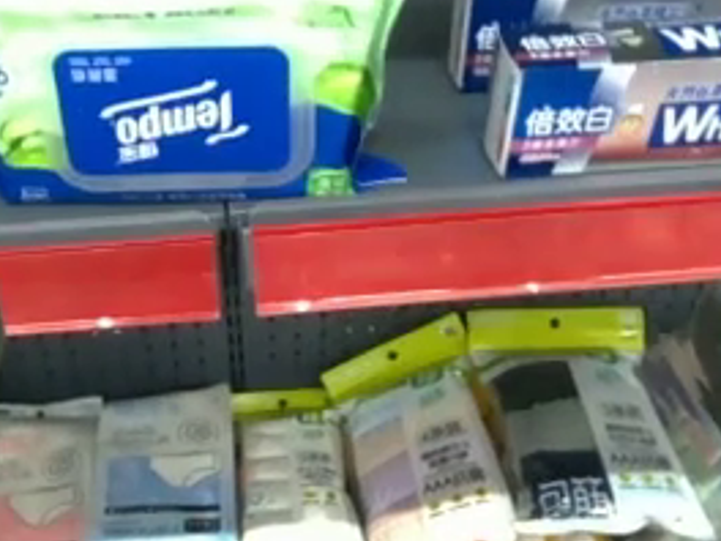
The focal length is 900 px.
Operator: between the surface at (184,394) and the surface at (296,217) which is further from camera
Tell me briefly.
Robot: the surface at (184,394)
Operator: Depth estimate for the blue-label wipes pack at (167,56), please. In meters, please. Tell me briefly.
Robot: About 0.368 m.
Operator: Could you work out the distance between the blue-label wipes pack at (167,56) and the surface at (296,217) in meters? Tell me briefly.
Robot: Somewhere around 0.089 m.
Operator: What's the camera depth reading for the surface at (301,143) in meters? Tell me briefly.
Robot: The surface at (301,143) sits about 0.397 m away.
Operator: Give the depth of the surface at (274,187) relative to the camera. In meters, please. Tell me briefly.
Robot: Estimated at 0.408 m.
Operator: In this picture, how far from the camera is the surface at (583,23) in meters? Tell me briefly.
Robot: 0.435 m from the camera.
Operator: Give me the depth of the surface at (113,239). In meters, please. Tell me briefly.
Robot: About 0.399 m from the camera.
